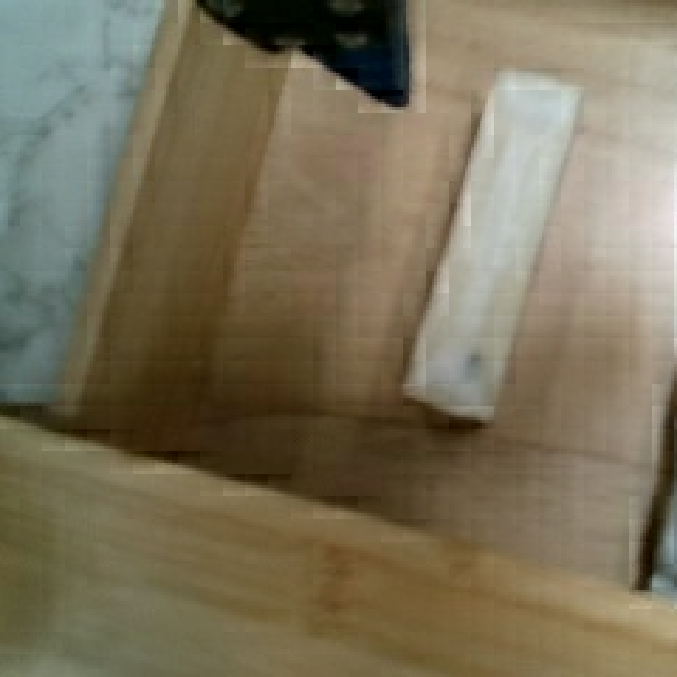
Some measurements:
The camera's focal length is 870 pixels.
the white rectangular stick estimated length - 11.7 cm.
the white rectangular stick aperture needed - 2.9 cm.
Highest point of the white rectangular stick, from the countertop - 6.1 cm.
